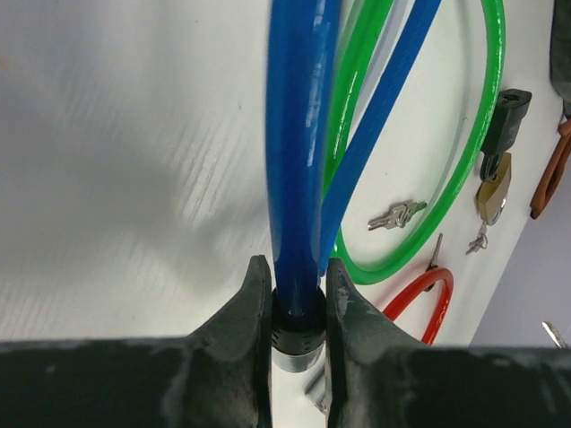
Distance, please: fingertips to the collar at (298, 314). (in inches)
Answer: 1.5 in.
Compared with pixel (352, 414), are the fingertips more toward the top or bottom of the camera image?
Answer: Top.
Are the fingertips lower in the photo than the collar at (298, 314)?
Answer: No.
